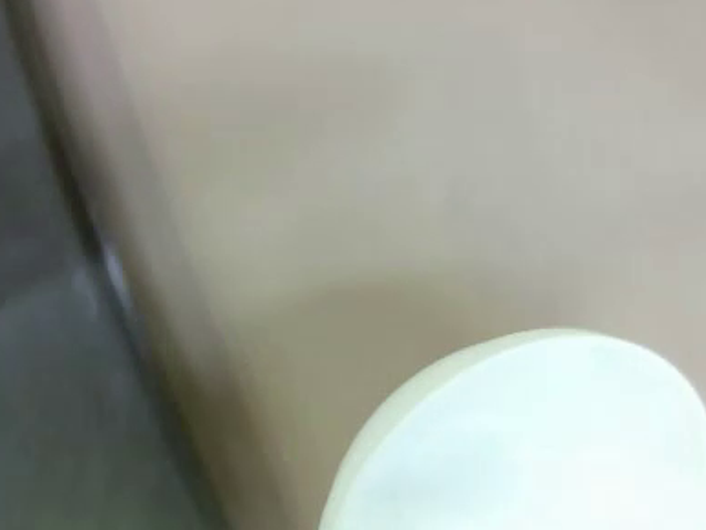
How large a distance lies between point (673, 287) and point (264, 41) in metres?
0.188

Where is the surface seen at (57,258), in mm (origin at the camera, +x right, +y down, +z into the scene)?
(-110, -4, 230)

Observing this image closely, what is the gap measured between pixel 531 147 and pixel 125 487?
20.8 cm

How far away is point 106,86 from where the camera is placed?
0.736 ft

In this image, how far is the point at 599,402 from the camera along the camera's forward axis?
0.478ft

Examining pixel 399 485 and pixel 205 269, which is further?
pixel 205 269

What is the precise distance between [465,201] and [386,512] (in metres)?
0.129

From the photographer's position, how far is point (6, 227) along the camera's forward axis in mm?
227

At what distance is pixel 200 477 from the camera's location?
0.250 meters

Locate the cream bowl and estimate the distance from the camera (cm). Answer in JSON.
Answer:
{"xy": [536, 498], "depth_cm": 15.1}

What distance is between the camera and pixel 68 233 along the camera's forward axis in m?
0.229

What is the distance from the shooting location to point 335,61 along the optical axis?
23.0 cm

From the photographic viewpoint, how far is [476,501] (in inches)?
5.93

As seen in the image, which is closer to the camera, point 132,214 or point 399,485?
point 399,485

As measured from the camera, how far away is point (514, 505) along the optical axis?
0.497 ft

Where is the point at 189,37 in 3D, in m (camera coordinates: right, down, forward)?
(-0.057, -0.083, 0.224)

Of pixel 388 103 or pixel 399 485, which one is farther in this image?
pixel 388 103

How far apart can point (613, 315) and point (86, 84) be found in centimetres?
22.1
